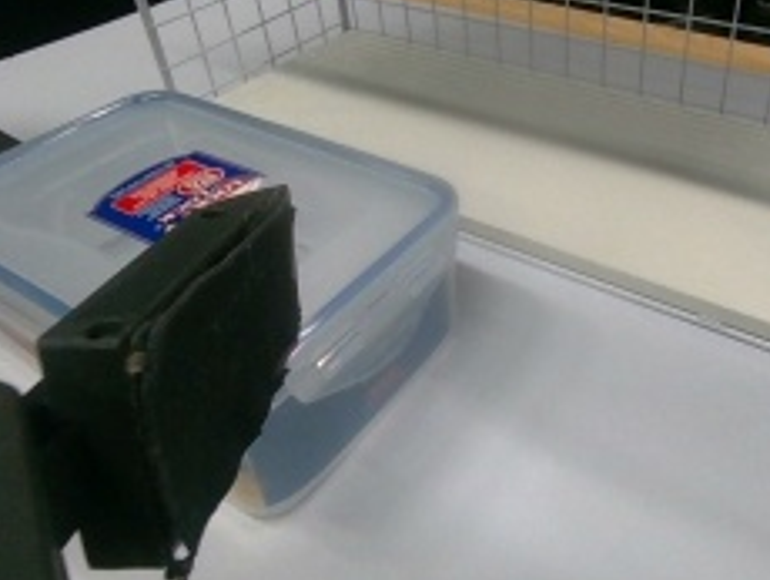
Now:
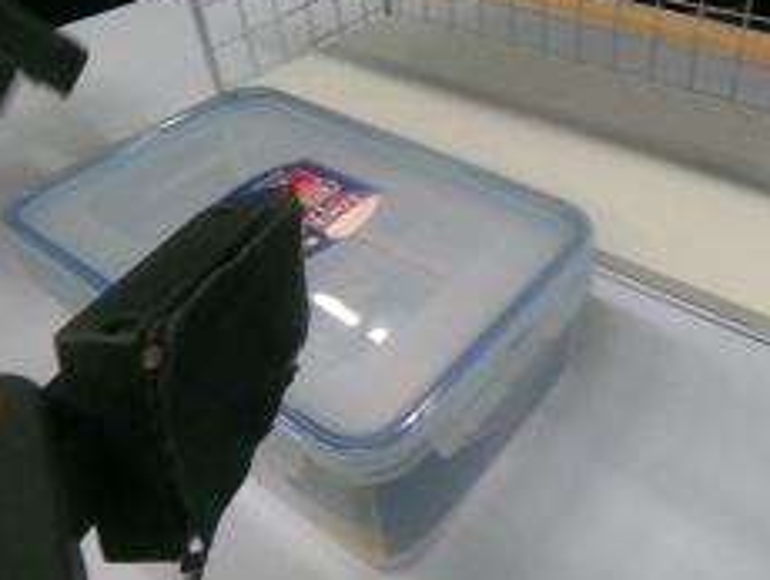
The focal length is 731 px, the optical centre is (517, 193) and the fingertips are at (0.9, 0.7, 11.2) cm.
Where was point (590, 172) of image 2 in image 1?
[538, 173]
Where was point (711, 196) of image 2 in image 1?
[658, 191]
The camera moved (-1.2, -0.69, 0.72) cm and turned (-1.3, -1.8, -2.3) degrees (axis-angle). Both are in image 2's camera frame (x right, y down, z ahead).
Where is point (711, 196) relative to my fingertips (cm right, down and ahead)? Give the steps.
In image 1: (658, 191)
Lens distortion: small
Corrected for the turn = (658, 191) rotated by (1.3, 1.8, 2.3) degrees = (682, 181)
Shift in x = 682 - 711 = -29 px
Pixels from centre = 682 - 517 = 165 px
Depth = (focal length * move right - pixels from centre * move ahead) / shift = (731 * (-1.2) - 165 * 0.72) / (-29) = (-877.2 - 118.8) / (-29) = -996 / (-29) = 34.3 cm
Right of the camera = (x - centre x) * depth / focal length = (711 - 517) * 34.3 / 731 = 9.1 cm
Down from the camera = (y - centre y) * depth / focal length = (196 - 193) * 34.3 / 731 = 0.1 cm
Offset = (right, down, depth) - fingertips = (9.1, 0.1, 34.3) - (0.9, 0.7, 11.2) = (8.2, -0.6, 23.1) cm
Between the fingers? no
